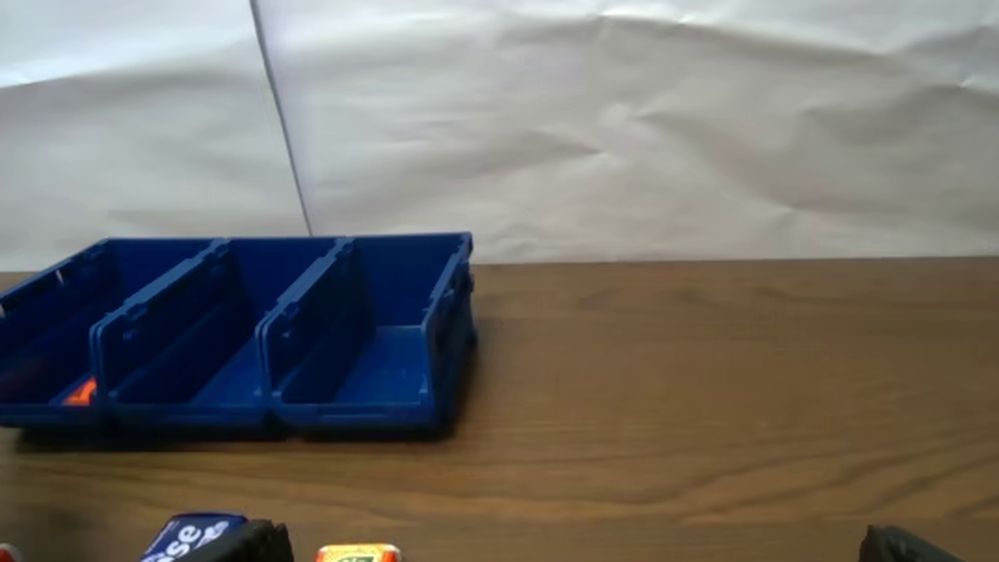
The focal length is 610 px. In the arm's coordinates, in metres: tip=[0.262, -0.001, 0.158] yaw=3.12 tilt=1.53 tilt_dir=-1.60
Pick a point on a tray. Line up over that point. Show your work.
Tray: at (268, 335)
Going straight down, the gripper lands: below the picture
Gap right in the picture ≈ -0.187 m
Gap up in the picture ≈ 0.230 m
Picture right, in the arm's axes = (cos(yaw), sin(yaw)) = (cos(3.12), sin(3.12)) = (-1.000, 0.022)
Picture up, in the arm's axes = (-sin(yaw), cos(yaw)) = (-0.022, -1.000)
Move = gap right × picture right + gap up × picture up = -0.187 × (-1.000, 0.022) + 0.230 × (-0.022, -1.000) = (0.182, -0.234) m
Target = tip + move = (0.262, -0.001) + (0.182, -0.234) = (0.444, -0.235) m
Length of the move = √(0.182² + (-0.234)²) = 0.296 m
Already lined up (within 0.02 m)? 0.296 ≥ 0.02, so no
